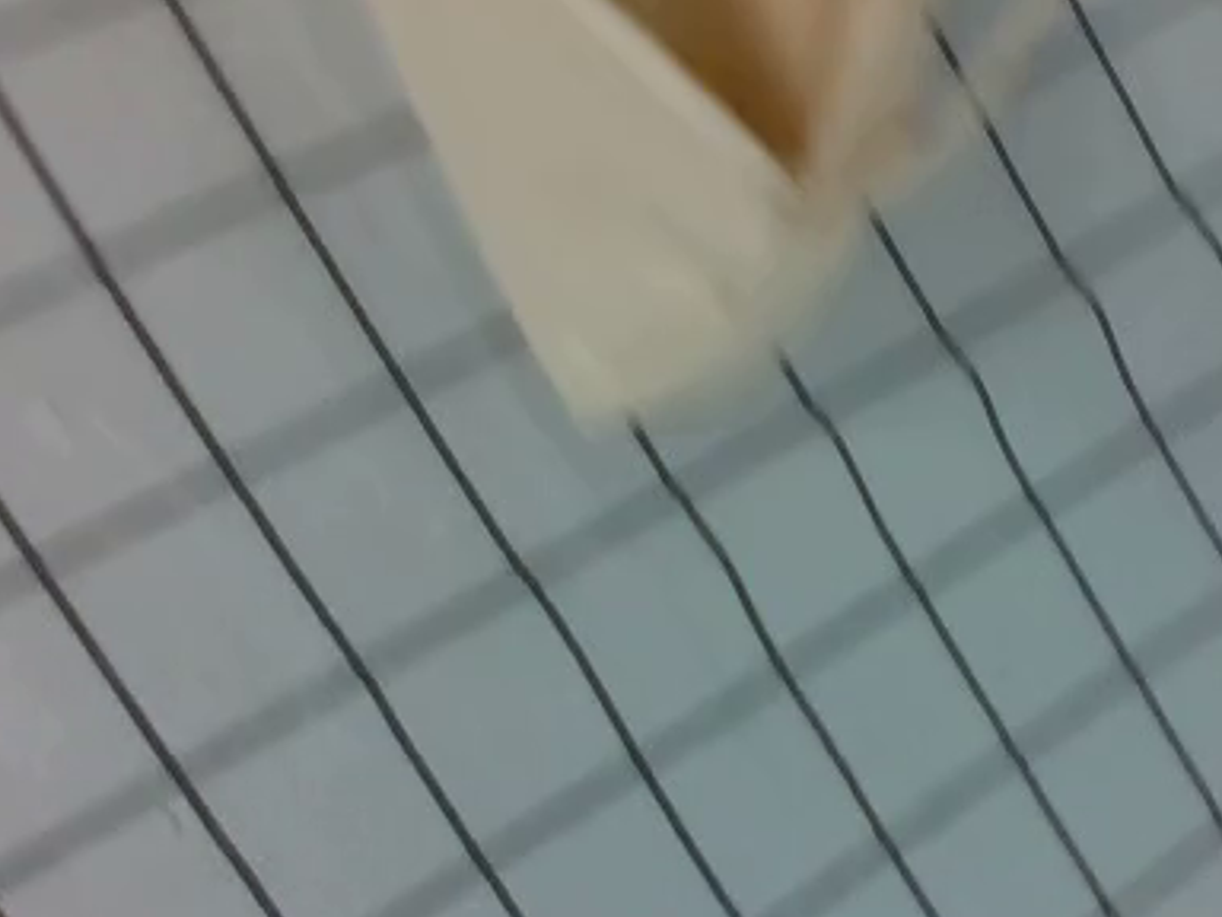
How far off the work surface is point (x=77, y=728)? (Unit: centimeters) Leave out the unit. 0.0
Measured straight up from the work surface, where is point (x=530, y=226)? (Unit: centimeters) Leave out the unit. 4.2
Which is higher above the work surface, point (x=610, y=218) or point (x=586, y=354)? point (x=610, y=218)
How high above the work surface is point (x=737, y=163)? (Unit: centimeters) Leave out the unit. 9.6
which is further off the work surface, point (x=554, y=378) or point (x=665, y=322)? point (x=665, y=322)
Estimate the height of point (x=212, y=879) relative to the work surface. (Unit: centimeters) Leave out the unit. 0.0
